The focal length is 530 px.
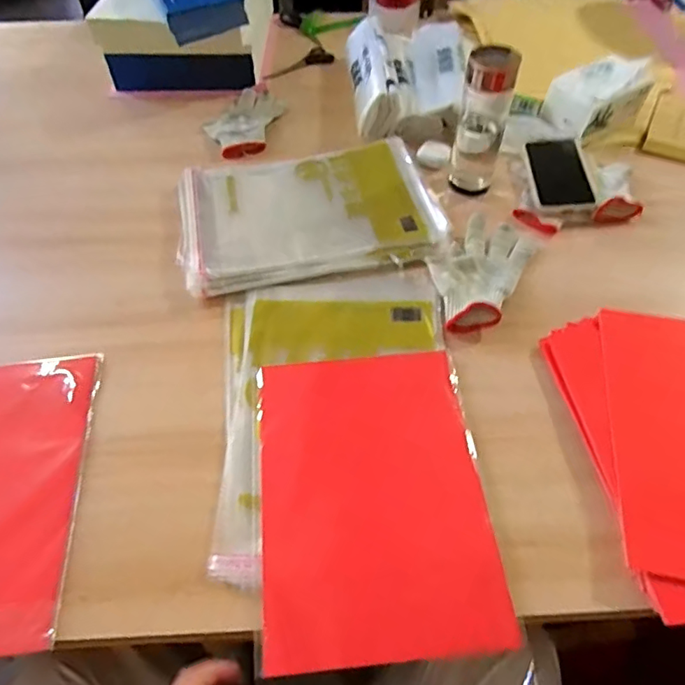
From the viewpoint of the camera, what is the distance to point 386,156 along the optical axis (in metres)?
0.804

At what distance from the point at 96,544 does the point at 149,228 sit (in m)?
0.416

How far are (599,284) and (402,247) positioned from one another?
25.3cm

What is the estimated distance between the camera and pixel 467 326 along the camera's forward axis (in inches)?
24.39

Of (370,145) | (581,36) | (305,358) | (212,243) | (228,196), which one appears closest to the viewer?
(305,358)

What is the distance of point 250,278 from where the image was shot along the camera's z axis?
66.0 centimetres

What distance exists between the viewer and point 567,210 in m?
0.736

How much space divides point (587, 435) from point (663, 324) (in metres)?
0.180

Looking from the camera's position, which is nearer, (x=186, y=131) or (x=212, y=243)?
(x=212, y=243)

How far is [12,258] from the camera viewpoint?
69.7cm

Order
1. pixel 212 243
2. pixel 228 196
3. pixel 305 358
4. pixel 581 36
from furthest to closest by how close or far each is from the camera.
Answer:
pixel 581 36 > pixel 228 196 > pixel 212 243 > pixel 305 358

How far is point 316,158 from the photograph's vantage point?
0.817m

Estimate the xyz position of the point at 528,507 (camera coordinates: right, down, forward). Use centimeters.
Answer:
(17.4, 15.4, 49.4)

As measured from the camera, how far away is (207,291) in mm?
648

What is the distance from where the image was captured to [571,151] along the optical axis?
32.20 inches

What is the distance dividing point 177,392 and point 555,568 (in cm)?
41.0

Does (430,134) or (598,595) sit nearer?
(598,595)

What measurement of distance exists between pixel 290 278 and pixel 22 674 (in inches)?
19.68

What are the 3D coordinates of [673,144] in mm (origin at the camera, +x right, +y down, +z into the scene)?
(523, -313, 837)

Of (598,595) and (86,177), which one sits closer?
(598,595)

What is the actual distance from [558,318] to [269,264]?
1.186 ft

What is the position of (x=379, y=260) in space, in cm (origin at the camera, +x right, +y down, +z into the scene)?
(4.8, -10.7, 68.7)

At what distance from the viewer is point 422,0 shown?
1104 millimetres
